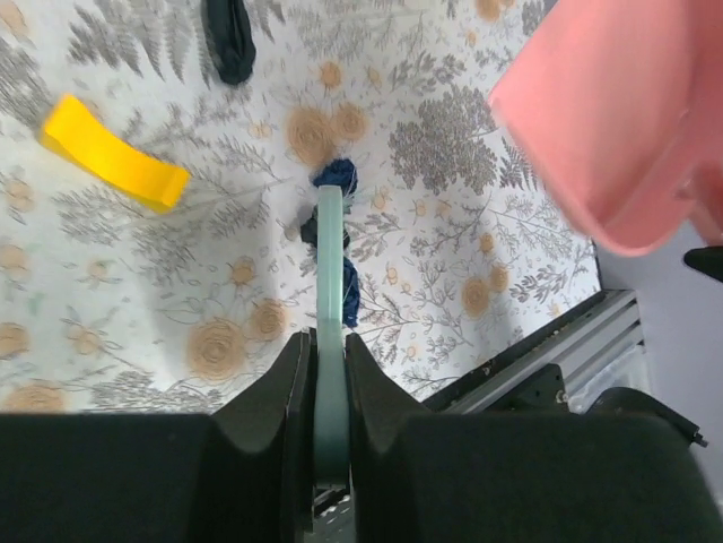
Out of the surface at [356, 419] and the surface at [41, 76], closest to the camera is the surface at [356, 419].
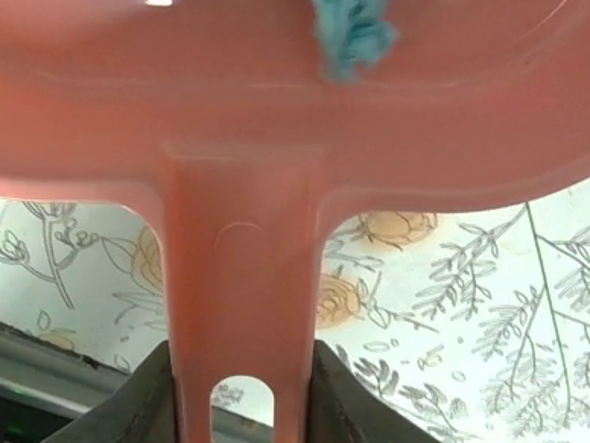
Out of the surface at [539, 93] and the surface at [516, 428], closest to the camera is the surface at [539, 93].
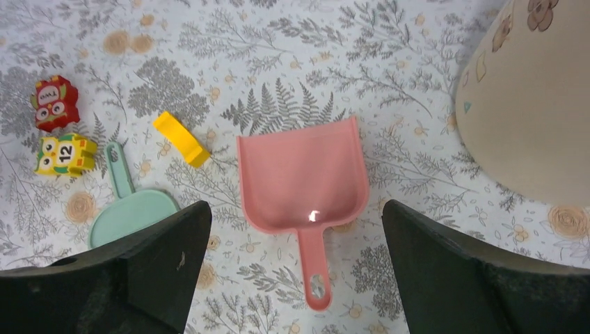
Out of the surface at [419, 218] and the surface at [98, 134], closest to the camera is the surface at [419, 218].
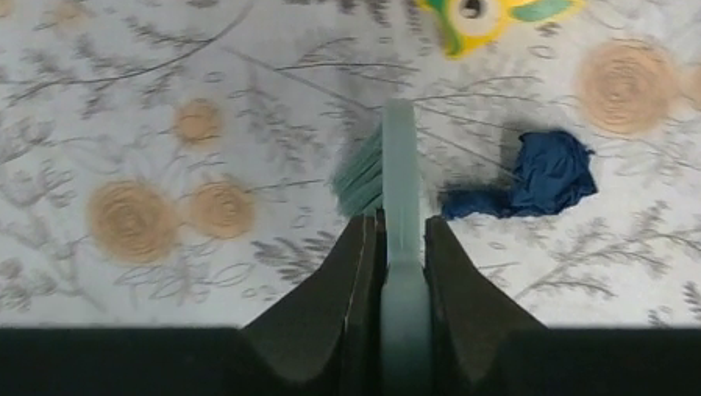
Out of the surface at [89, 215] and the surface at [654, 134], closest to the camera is the surface at [654, 134].
